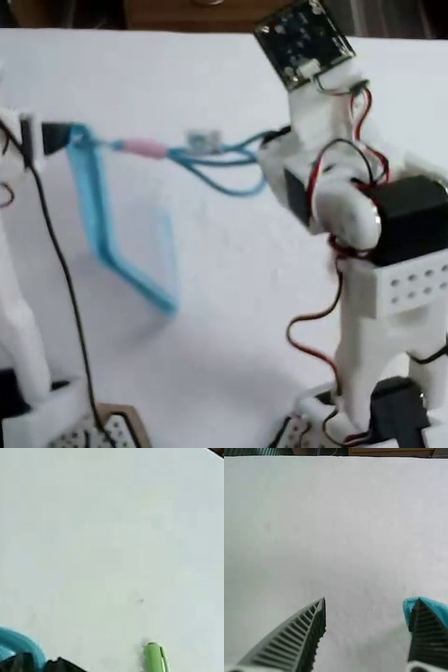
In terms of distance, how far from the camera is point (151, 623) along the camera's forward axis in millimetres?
406

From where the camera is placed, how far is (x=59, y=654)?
0.370 meters

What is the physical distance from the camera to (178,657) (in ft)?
1.313

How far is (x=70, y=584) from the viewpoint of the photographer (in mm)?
398

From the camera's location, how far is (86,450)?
0.461 meters

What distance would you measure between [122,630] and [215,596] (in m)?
0.093

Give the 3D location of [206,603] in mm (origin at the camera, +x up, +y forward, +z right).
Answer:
(-38, 430, 81)

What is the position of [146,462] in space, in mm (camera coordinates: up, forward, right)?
(92, 476, 32)

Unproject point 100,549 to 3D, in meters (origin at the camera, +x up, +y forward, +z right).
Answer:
(0.009, 0.421, -0.010)

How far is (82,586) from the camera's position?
401 millimetres

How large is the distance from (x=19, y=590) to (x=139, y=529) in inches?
4.90

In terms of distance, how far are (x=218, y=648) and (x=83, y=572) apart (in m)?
0.129

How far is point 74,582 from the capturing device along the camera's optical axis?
0.400 m

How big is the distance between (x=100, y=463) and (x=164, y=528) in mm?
85

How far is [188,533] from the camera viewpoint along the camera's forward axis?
0.454m

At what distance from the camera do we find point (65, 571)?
40.2 cm

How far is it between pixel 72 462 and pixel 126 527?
3.10 inches

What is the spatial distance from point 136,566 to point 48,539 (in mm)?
79
